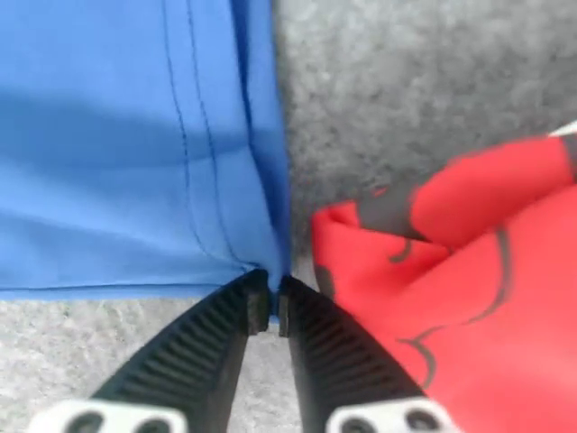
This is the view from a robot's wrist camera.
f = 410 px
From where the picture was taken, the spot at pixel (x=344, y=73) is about 108 millimeters away.
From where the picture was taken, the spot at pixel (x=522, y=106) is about 107 millimeters away.
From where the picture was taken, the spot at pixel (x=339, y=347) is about 96 millimeters away.
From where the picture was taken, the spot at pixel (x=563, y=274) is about 94 millimeters away.
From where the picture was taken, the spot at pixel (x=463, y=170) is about 99 millimeters away.
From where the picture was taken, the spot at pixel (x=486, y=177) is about 98 millimeters away.
